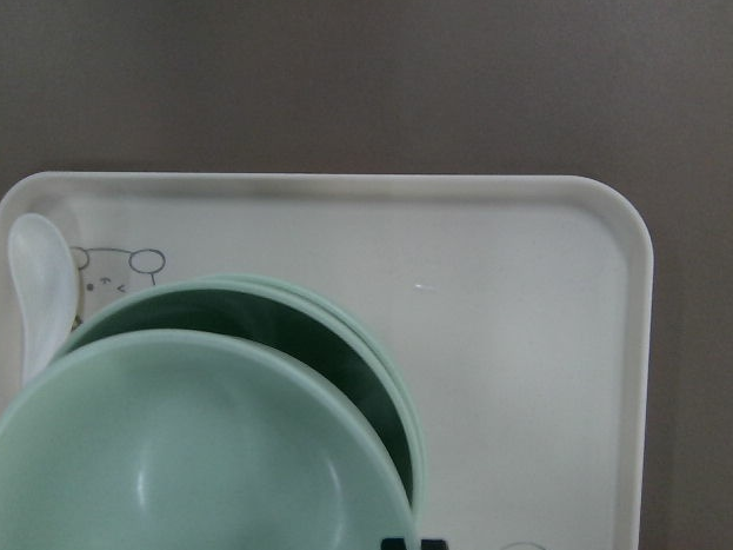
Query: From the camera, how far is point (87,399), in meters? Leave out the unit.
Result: 0.182
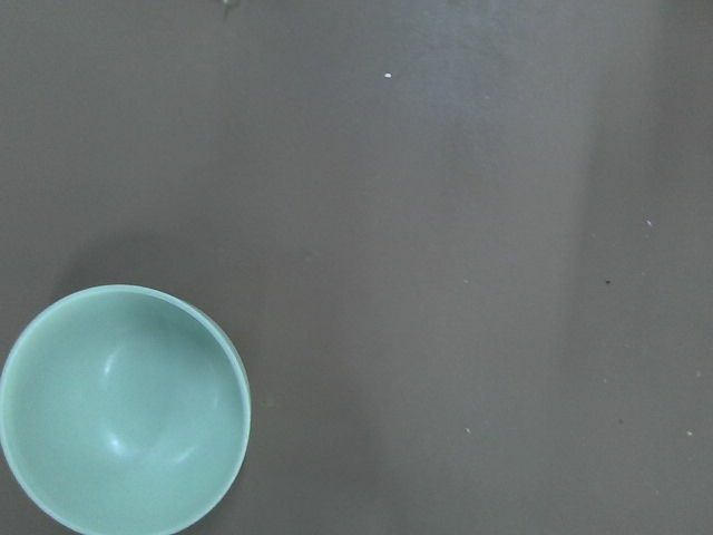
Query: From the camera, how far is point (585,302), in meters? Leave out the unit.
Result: 0.315
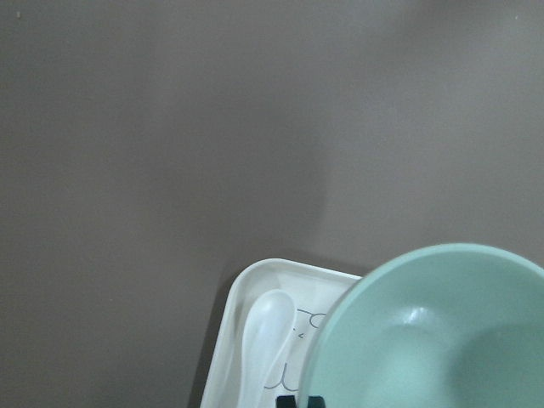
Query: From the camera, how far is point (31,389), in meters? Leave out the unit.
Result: 0.263
